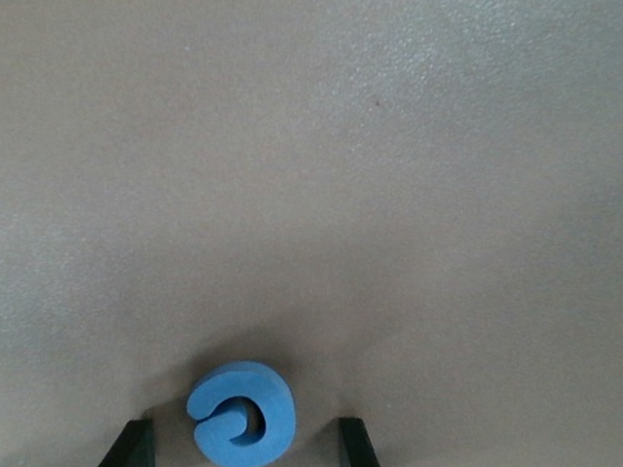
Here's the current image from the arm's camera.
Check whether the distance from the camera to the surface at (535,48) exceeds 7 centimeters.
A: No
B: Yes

B

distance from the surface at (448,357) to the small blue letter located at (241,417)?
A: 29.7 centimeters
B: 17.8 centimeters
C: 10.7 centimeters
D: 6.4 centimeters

D

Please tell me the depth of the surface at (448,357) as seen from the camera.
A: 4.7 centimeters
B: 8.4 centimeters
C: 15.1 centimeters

C

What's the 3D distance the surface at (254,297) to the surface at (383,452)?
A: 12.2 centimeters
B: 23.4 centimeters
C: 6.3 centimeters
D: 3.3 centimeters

C

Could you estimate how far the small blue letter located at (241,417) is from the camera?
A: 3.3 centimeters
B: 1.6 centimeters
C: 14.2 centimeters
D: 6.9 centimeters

C

